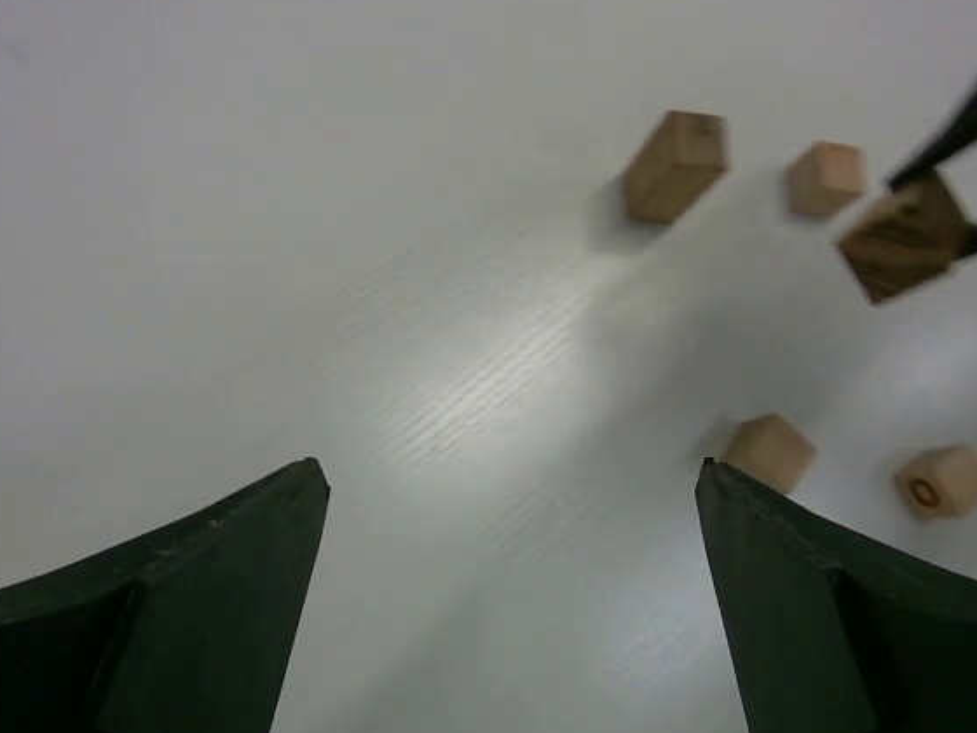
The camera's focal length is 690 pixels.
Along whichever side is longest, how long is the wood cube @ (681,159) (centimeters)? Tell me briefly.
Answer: That's around 6.5 cm.
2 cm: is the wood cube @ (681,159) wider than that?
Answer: yes
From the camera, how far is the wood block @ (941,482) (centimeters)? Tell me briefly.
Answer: 35.4 cm or so.
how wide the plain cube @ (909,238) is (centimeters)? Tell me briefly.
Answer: Something like 3.3 cm.
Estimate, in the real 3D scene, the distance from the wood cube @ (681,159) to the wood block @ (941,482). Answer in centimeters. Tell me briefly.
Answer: Close to 21.5 cm.
